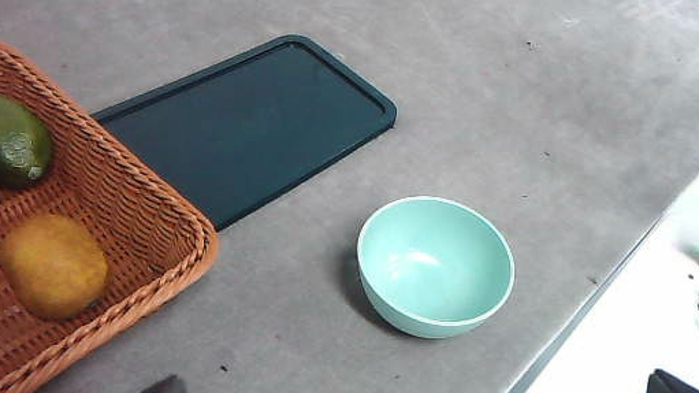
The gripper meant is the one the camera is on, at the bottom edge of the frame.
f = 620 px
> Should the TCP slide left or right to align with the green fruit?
left
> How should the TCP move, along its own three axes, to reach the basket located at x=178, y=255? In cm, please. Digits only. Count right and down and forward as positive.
(-16.8, 9.0, 29.6)
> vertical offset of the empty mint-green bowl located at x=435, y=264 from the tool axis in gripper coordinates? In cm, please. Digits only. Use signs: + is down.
13.0
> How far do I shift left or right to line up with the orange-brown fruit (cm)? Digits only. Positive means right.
-23.1
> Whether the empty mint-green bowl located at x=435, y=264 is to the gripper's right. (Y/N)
Y.
